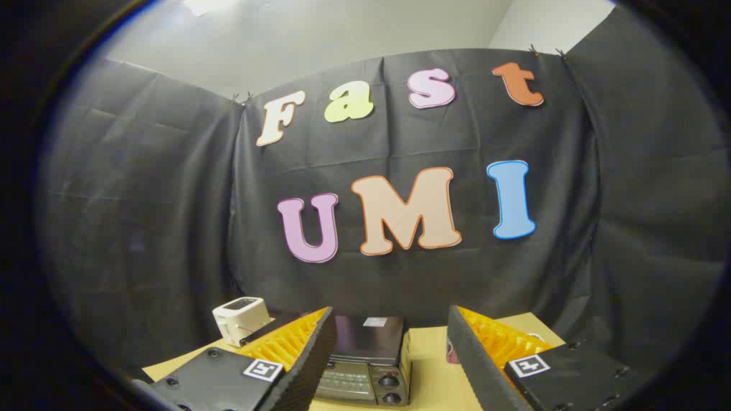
**Question:** depth of the spot at pixel (546, 220)
In inches, please. Round it. Say it as you would aloud.
**Answer:** twenty-five inches

**Question:** Find the real distance, not the image one, between the spot at pixel (503, 107) and the spot at pixel (376, 239). In inches, please. Round it. Say it as you would aloud.
**Answer:** thirty inches

**Question:** Depth reading at the spot at pixel (503, 107) (inches)? Round it. Say it as you would aloud.
**Answer:** twenty-eight inches

